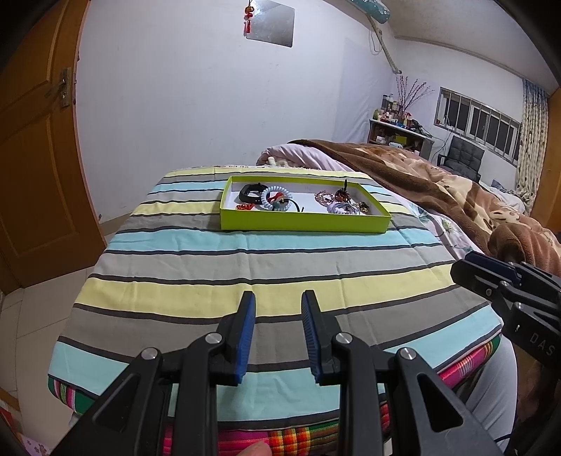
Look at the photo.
**Question:** How do the surface at <419, 115> and the surface at <312, 387> compare, which is closer to the camera?
A) the surface at <419, 115>
B) the surface at <312, 387>
**Answer:** B

**Question:** Can you tell how far the surface at <448, 152> is from the camera?
A) 0.2 m
B) 0.8 m
C) 0.4 m
D) 1.7 m
**Answer:** D

**Question:** What is the distance between the camera and the surface at <306, 114>?
A) 0.9 m
B) 1.6 m
C) 2.8 m
**Answer:** B

